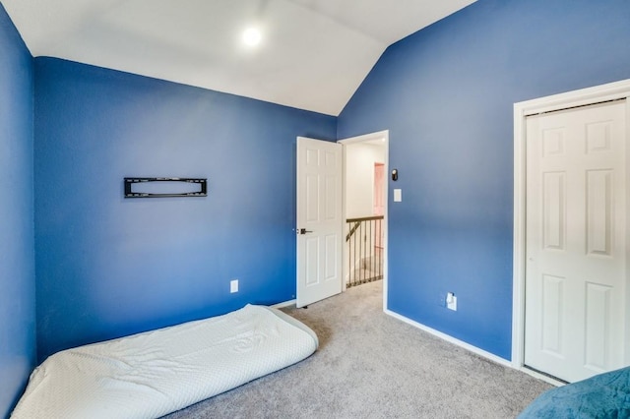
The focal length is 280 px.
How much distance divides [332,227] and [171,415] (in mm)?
2538

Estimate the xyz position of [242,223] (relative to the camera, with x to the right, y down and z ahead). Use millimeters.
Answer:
(-817, 161, 3133)

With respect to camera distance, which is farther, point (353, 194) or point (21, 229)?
point (353, 194)

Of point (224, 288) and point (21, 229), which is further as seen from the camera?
point (224, 288)

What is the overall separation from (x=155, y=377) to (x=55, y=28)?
250 cm

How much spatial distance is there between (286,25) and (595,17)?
7.30 feet

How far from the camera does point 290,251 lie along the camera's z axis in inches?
139

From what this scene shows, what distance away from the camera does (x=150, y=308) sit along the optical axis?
257cm

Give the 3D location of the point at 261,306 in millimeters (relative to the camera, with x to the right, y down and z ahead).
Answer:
(-575, 1039, 2975)

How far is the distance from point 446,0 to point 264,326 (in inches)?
130

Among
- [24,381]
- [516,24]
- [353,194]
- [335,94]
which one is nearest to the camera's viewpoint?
[24,381]

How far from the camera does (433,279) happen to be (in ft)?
9.18

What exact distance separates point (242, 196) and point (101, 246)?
1341mm

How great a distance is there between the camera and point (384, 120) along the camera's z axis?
3230mm

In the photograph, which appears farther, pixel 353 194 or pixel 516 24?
pixel 353 194

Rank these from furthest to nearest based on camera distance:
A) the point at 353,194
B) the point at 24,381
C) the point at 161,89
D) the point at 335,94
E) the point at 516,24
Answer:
the point at 353,194
the point at 335,94
the point at 161,89
the point at 516,24
the point at 24,381

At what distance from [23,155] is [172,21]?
4.71 feet

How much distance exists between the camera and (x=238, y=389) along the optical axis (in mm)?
1987

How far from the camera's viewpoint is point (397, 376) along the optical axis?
213 centimetres

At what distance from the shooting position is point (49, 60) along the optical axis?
2127 millimetres

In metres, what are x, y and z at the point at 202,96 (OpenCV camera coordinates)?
(-1.15, -1.15, 2.82)

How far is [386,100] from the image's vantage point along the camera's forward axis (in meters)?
3.20

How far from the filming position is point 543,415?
2.85 feet
